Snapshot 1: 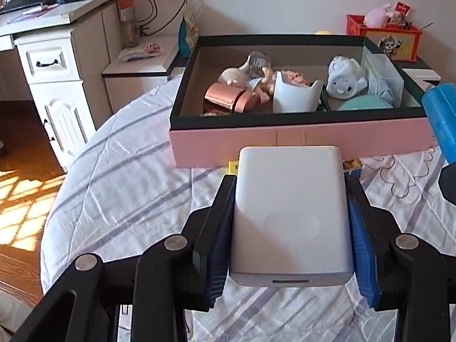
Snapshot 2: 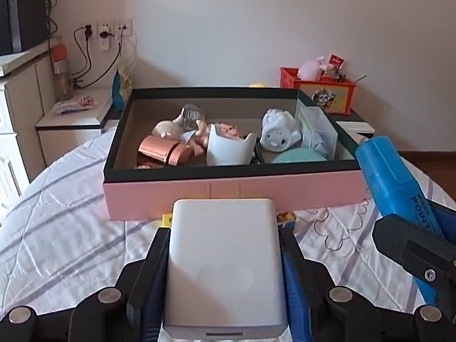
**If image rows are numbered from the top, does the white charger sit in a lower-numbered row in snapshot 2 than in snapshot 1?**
No.

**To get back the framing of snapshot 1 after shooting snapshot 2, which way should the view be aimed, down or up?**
Down.

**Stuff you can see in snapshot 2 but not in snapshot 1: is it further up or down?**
Up.

